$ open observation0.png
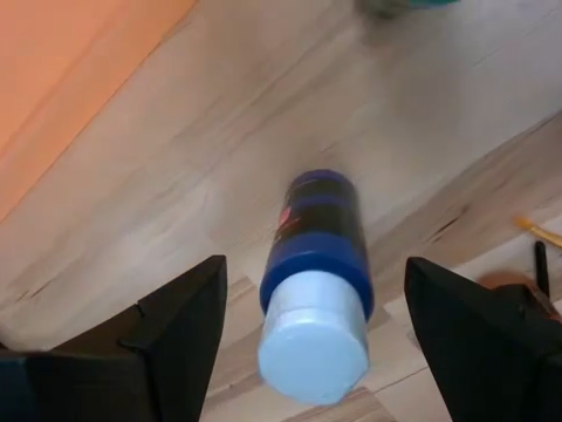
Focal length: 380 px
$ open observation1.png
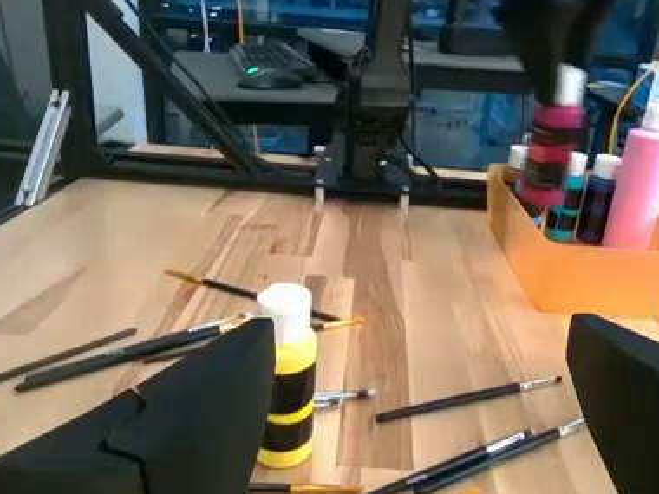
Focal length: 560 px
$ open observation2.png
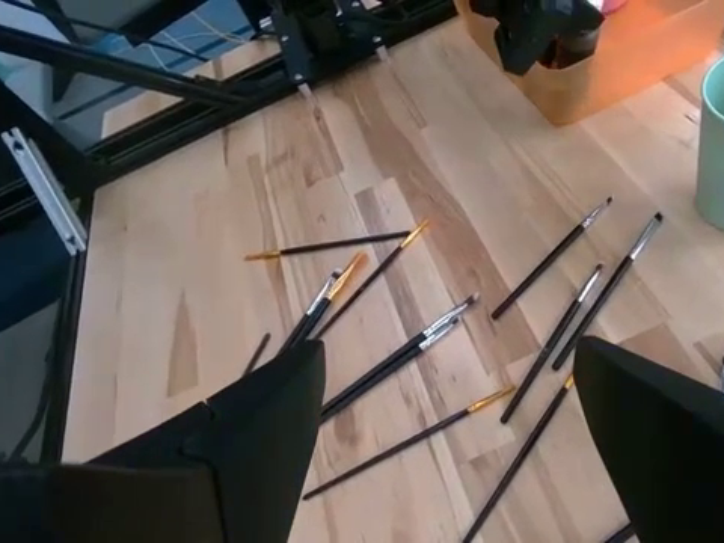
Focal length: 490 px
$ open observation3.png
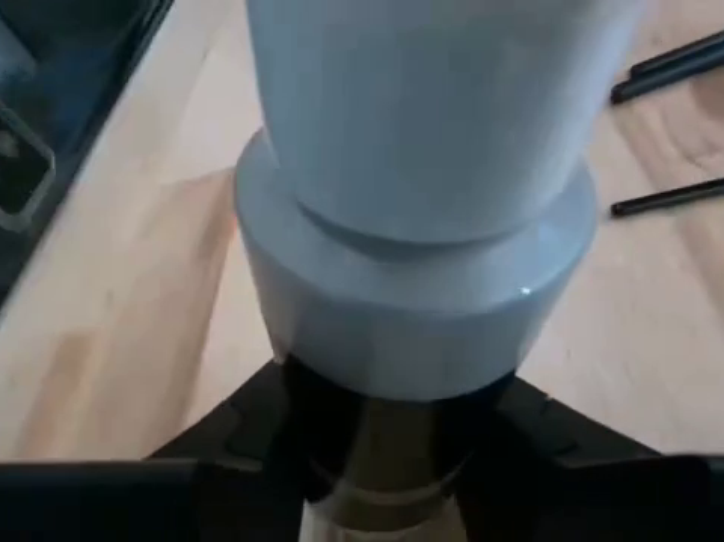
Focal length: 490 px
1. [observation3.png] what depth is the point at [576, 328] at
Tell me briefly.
11.7 cm from the camera.
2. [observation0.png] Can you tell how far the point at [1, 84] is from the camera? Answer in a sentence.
The camera is 17.1 cm from the point at [1, 84].
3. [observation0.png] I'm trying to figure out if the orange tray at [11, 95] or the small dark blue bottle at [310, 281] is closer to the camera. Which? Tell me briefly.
The small dark blue bottle, I think.
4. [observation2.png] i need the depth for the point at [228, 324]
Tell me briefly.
Around 46.0 cm.
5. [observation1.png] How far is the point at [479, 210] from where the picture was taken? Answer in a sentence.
I'd estimate 71.3 cm.
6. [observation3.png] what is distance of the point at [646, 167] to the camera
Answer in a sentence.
I'd estimate 14.0 cm.
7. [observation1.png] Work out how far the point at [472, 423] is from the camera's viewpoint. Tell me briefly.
34.7 cm.
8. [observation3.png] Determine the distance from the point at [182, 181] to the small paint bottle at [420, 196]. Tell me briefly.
18.0 cm
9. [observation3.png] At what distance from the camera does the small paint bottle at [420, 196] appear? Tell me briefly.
Roughly 4.6 cm from the viewpoint.
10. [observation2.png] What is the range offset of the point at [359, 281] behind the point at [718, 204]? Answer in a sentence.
The point at [359, 281] sits 11.4 cm further back.
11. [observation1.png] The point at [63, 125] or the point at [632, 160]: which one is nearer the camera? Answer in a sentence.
The point at [632, 160] is closer.
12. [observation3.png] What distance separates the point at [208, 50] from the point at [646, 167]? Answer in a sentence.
It's about 24.3 cm.
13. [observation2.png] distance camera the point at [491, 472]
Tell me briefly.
30.8 cm or so.
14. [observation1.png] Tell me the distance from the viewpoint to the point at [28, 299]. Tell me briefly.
Somewhere near 46.4 cm.
